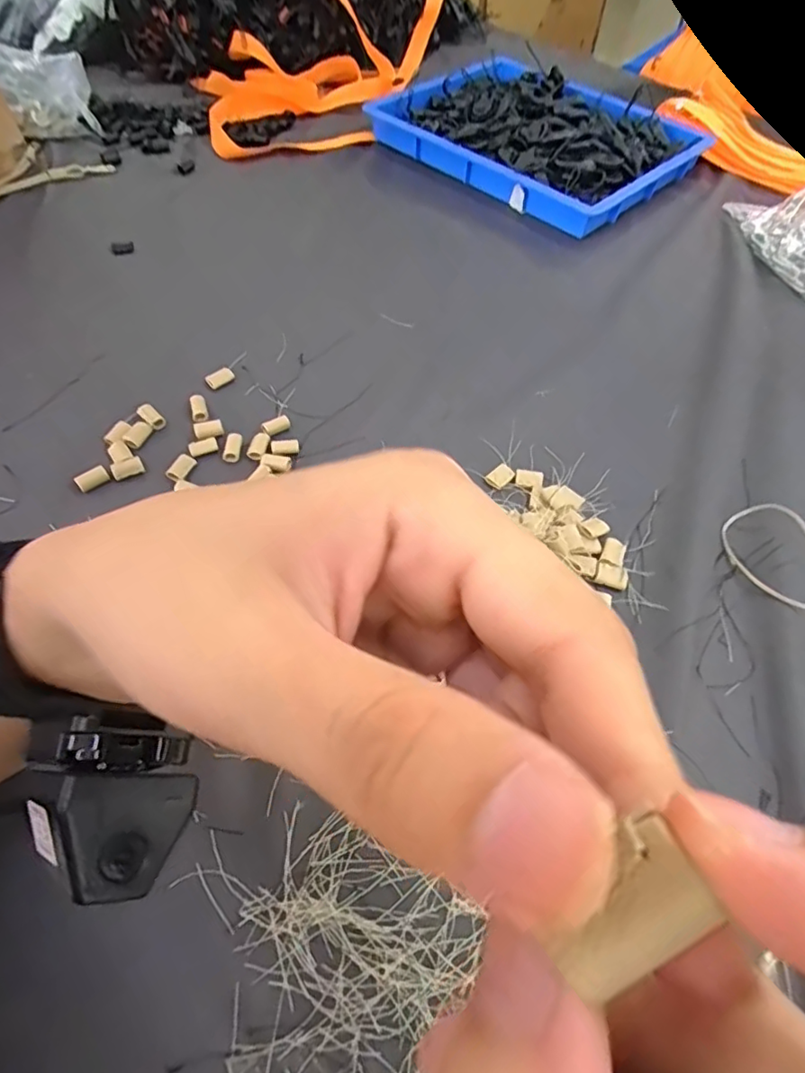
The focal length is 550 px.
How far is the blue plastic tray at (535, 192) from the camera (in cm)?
69.9
